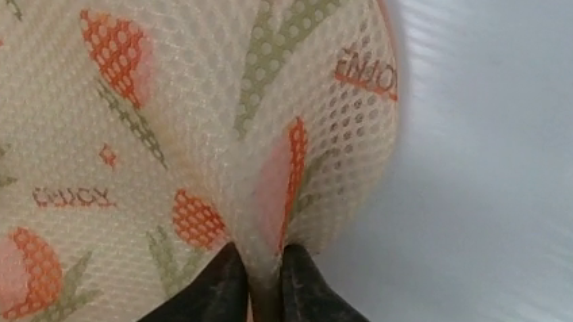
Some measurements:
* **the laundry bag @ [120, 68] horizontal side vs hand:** Left
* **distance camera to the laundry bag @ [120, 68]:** 5.2 in
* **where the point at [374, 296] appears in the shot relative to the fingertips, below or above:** Below
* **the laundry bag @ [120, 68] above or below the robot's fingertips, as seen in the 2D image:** Above
